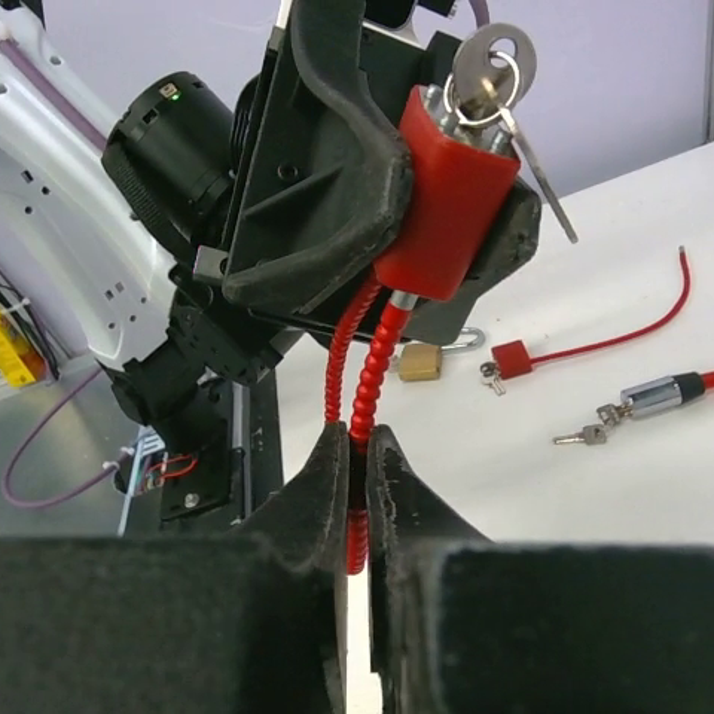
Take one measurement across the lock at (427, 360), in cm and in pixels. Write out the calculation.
Physical size ≈ 9.2 cm
Edge pixels: (398, 369), (482, 344)
Size in the image = √((482 − 398)² + (369 − 344)²) = 88 px
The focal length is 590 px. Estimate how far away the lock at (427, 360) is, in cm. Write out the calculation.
Depth = focal length × physical size ÷ size in the image = 590 × 9.2 ÷ 88 = 61.7 cm
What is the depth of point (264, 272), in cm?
13.8
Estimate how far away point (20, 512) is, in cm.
63.2
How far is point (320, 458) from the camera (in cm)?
11.4
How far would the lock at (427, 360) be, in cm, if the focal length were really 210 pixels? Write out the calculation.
Depth = focal length × physical size ÷ size in the image = 210 × 9.2 ÷ 88 = 22.0 cm
